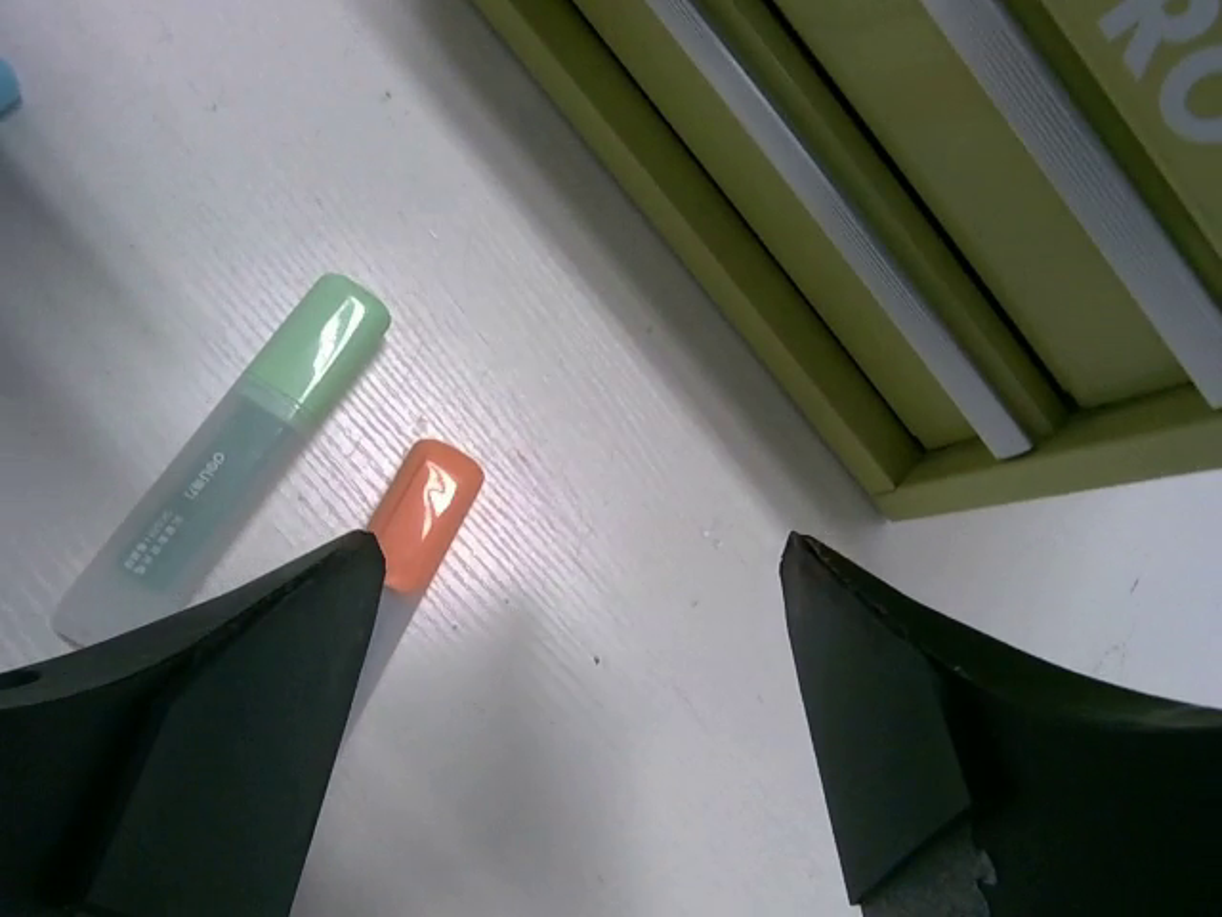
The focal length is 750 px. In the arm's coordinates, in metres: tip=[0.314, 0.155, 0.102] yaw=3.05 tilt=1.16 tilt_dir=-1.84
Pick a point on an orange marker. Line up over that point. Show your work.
Orange marker: at (422, 511)
Where the gripper would land: (484, 587)
Gap right in the picture ≈ -0.022 m
Gap up in the picture ≈ 0.019 m
Picture right, in the arm's axes = (cos(yaw), sin(yaw)) = (cos(3.05), sin(3.05)) = (-0.996, 0.091)
Picture up, in the arm's axes = (-sin(yaw), cos(yaw)) = (-0.091, -0.996)
Move = gap right × picture right + gap up × picture up = -0.022 × (-0.996, 0.091) + 0.019 × (-0.091, -0.996) = (0.020, -0.021) m
Target = tip + move = (0.314, 0.155) + (0.020, -0.021) = (0.334, 0.134) m
Length of the move = √(0.020² + (-0.021)²) = 0.029 m
Lined up before the move (within 0.02 m)? 0.029 ≥ 0.02, so no
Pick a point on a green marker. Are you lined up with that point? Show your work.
Green marker: at (172, 539)
Where the gripper would land: (484, 587)
Gap right in the picture ≈ -0.084 m
Gap up in the picture ≈ 0.008 m
Picture right, in the arm's axes = (cos(yaw), sin(yaw)) = (cos(3.05), sin(3.05)) = (-0.996, 0.091)
Picture up, in the arm's axes = (-sin(yaw), cos(yaw)) = (-0.091, -0.996)
Move = gap right × picture right + gap up × picture up = -0.084 × (-0.996, 0.091) + 0.008 × (-0.091, -0.996) = (0.083, -0.016) m
Target = tip + move = (0.314, 0.155) + (0.083, -0.016) = (0.397, 0.139) m
Length of the move = √(0.083² + (-0.016)²) = 0.085 m
Lined up (within 0.02 m)? 0.085 ≥ 0.02, so no
